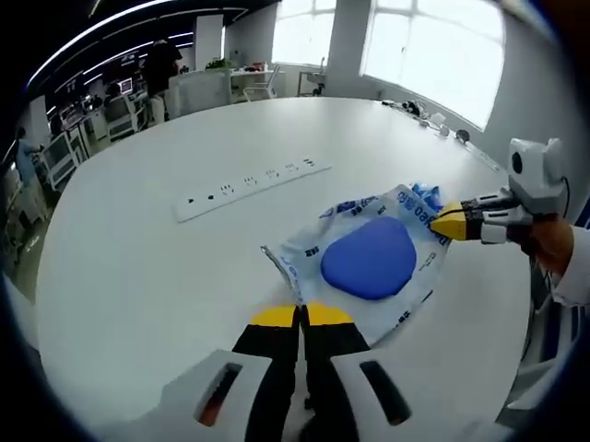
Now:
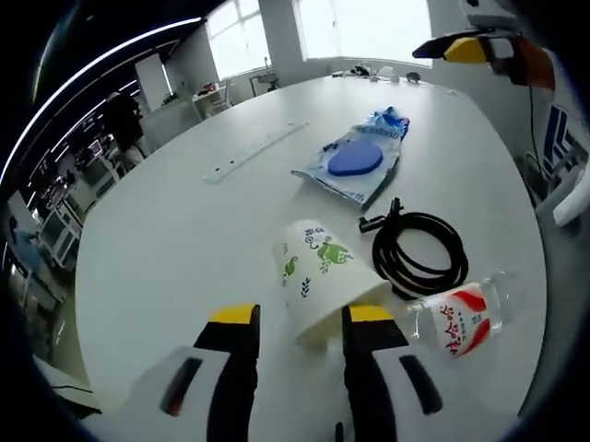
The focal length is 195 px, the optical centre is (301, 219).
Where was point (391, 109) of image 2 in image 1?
[436, 190]
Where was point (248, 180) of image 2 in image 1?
[214, 244]
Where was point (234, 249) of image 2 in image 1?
[167, 347]
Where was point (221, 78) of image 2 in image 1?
[273, 61]
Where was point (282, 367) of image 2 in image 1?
out of view
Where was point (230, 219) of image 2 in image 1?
[173, 301]
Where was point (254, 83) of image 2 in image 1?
[303, 78]
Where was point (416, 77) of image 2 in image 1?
[465, 137]
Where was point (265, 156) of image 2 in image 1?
[253, 208]
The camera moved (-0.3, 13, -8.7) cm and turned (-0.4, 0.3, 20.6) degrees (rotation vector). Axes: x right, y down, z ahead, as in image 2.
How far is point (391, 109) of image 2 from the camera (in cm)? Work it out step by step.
Match in image 1: (436, 190)
Lens distortion: too large to triangulate
Estimated depth ≈ 39.5 cm
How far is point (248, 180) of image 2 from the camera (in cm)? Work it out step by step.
Match in image 1: (214, 244)
Lens distortion: too large to triangulate
Estimated depth ≈ 30.8 cm
